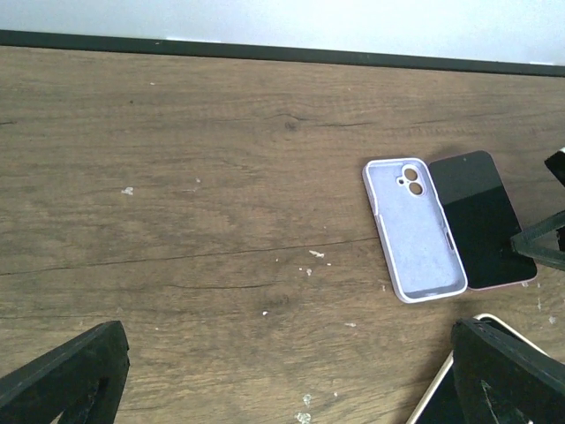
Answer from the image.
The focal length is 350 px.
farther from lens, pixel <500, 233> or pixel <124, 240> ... pixel <500, 233>
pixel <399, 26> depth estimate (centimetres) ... 44
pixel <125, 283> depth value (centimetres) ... 29
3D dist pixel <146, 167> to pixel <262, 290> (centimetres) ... 16
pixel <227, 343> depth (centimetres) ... 29
